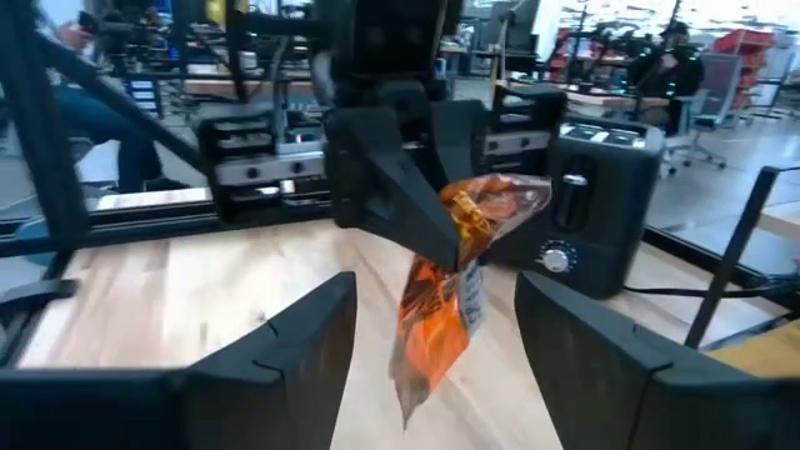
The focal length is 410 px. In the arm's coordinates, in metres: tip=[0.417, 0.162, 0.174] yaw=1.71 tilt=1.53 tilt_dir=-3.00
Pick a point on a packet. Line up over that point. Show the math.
Packet: pixel (444, 294)
Going straight down, the gripper lands: below the image
Gap right in the image ≈ 0.007 m
Gap up in the image ≈ 0.038 m
Image right, in the arm's axes = (cos(yaw), sin(yaw)) = (cos(1.71), sin(1.71)) = (-0.139, 0.990)
Image up, in the arm's axes = (-sin(yaw), cos(yaw)) = (-0.990, -0.139)
Move = gap right × image right + gap up × image up = 0.007 × (-0.139, 0.990) + 0.038 × (-0.990, -0.139) = (-0.039, 0.002) m
Goal = tip + move = (0.417, 0.162) + (-0.039, 0.002) = (0.378, 0.164) m
Distance to move = √((-0.039)² + 0.002²) = 0.039 m
Lined up before the move (within 0.02 m)? 0.039 ≥ 0.02, so no
